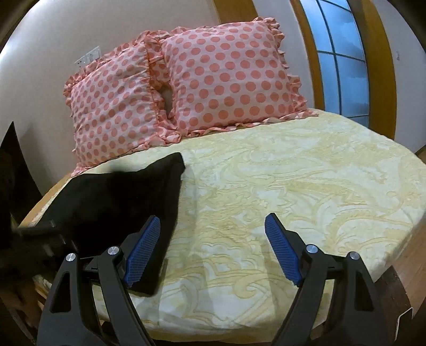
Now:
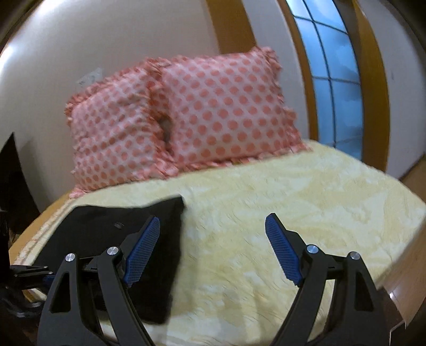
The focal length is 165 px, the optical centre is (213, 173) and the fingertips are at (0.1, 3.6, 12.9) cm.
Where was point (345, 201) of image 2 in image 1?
[358, 161]
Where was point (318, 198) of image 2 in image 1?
[329, 156]
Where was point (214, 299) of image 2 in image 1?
[214, 261]
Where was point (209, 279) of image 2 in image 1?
[210, 237]
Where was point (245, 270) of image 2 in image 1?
[252, 226]
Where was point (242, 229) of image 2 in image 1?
[248, 184]
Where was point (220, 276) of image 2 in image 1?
[223, 234]
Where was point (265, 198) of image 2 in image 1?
[272, 155]
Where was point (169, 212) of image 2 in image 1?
[165, 167]
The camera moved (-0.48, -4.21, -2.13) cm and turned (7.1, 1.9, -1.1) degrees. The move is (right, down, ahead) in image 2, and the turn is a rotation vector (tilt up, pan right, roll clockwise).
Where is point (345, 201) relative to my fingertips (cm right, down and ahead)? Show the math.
Same point in image 1: (358, 161)
Lens distortion: too large to triangulate
Depth by eye ≈ 22.7 cm
Right of the camera ≈ 24.3 cm
Down from the camera ≈ 5.1 cm
From the fingertips = (right, down, depth) - fingertips = (24.3, 5.1, 22.7) - (0.1, 3.6, 12.9) = (24.2, 1.5, 9.8) cm
Between the fingers? no
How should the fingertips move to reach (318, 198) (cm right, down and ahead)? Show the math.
Same point in image 1: (329, 156)
Lens distortion: too large to triangulate
Depth by eye ≈ 25.7 cm
Right of the camera ≈ 19.5 cm
Down from the camera ≈ 4.5 cm
From the fingertips = (right, down, depth) - fingertips = (19.5, 4.5, 25.7) - (0.1, 3.6, 12.9) = (19.4, 0.9, 12.8) cm
Between the fingers? no
